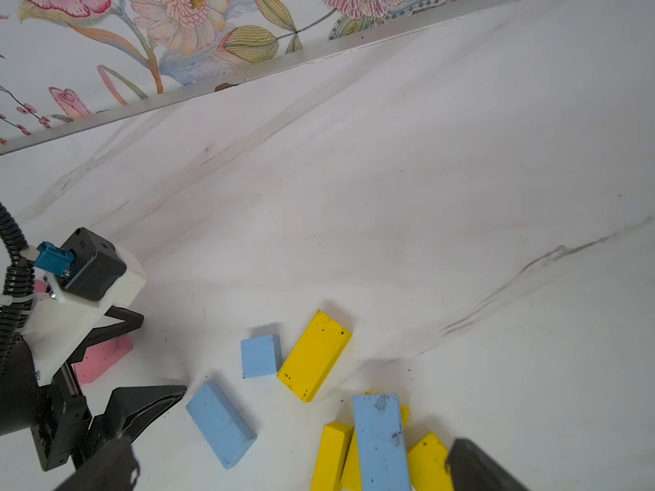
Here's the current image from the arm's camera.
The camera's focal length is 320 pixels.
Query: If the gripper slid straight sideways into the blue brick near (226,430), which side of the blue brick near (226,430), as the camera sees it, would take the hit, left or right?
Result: right
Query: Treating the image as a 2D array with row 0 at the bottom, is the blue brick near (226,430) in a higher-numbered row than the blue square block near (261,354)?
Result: no
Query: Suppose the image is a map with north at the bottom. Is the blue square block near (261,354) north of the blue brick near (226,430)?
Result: no
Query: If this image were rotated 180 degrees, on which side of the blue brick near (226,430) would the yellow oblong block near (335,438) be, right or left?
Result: left
